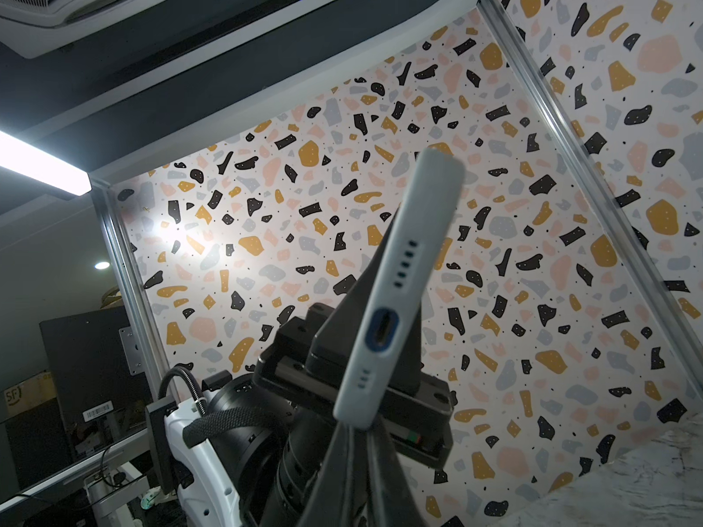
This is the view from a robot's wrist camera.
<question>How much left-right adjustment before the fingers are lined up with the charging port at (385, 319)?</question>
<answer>right: 5 mm</answer>
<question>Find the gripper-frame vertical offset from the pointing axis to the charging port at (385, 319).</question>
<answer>up: 48 mm</answer>
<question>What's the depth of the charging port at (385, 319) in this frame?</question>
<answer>65 mm</answer>
